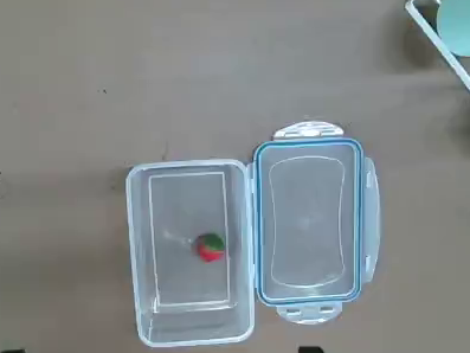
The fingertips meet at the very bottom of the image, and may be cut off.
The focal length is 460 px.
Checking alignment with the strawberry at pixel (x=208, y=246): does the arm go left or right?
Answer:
Right
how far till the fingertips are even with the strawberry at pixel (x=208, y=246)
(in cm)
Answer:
38.2 cm
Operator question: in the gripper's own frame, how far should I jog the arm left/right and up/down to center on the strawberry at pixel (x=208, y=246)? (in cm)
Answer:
2.7 cm right, 5.6 cm down
